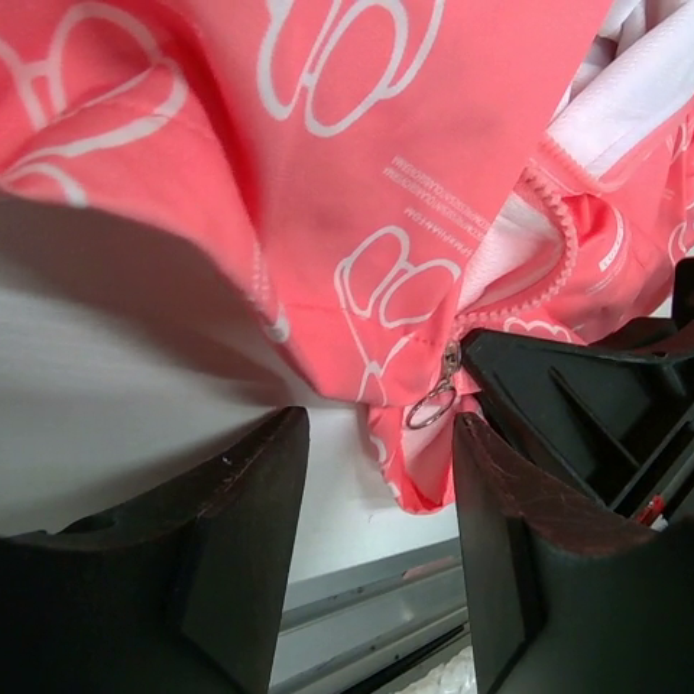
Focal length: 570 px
### whats the distance gripper tips -> the zipper teeth located at (x=558, y=213)
(in centimeters) Roughly is fine. Leave out the unit.
9

### What is the current distance between the fingertips and the pink fabric located at (x=337, y=148) in centimeters? Roughly is fine. Leave out the unit.
8

